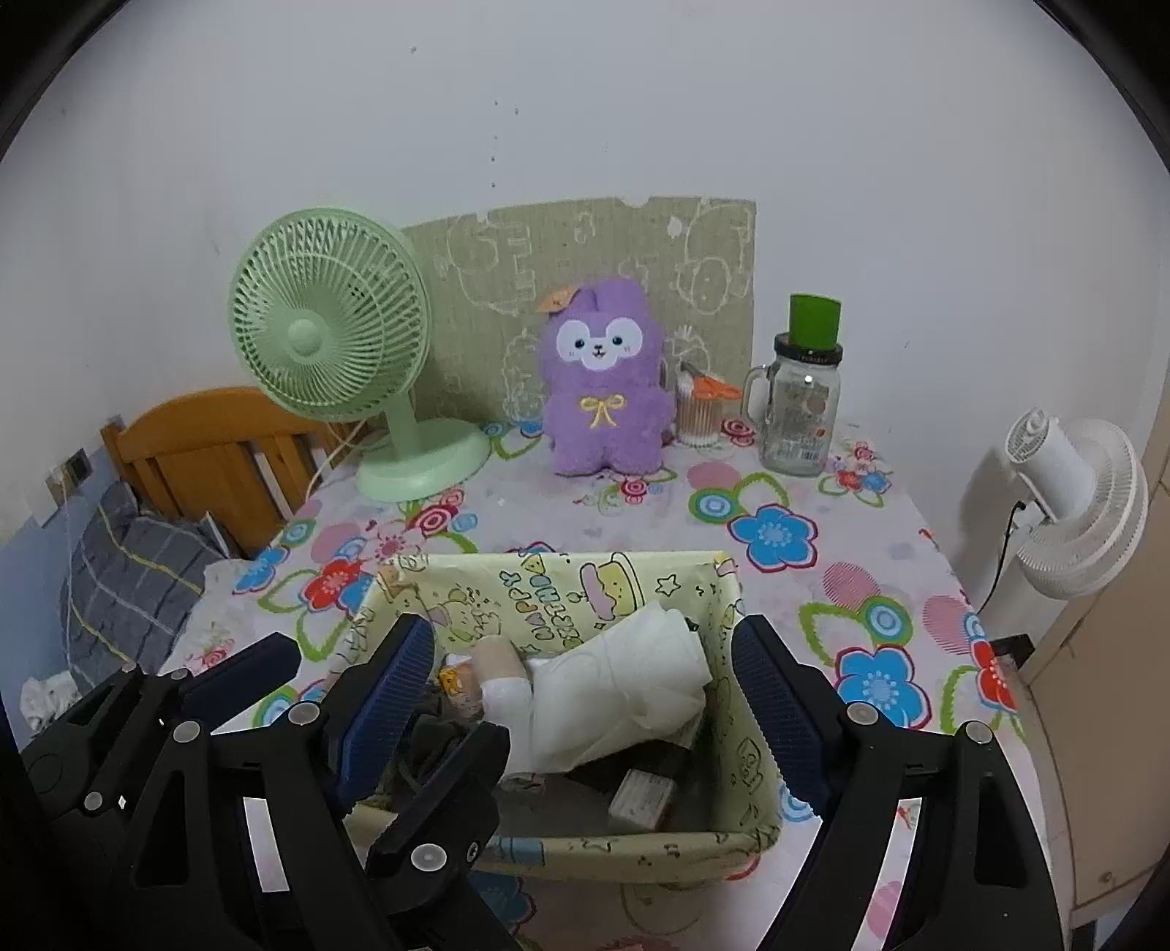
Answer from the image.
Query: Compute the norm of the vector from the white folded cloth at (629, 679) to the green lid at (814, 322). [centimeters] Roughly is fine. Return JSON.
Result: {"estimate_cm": 35}
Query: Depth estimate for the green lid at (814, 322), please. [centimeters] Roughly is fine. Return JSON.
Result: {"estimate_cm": 35}
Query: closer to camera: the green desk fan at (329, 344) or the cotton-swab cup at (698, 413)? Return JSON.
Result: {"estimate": "green desk fan"}
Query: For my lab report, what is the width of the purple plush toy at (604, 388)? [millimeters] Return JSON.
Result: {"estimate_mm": 124}
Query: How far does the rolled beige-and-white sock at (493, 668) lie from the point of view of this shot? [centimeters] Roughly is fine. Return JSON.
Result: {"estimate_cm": 23}
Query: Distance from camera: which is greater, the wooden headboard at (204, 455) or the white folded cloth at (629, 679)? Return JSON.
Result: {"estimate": "wooden headboard"}
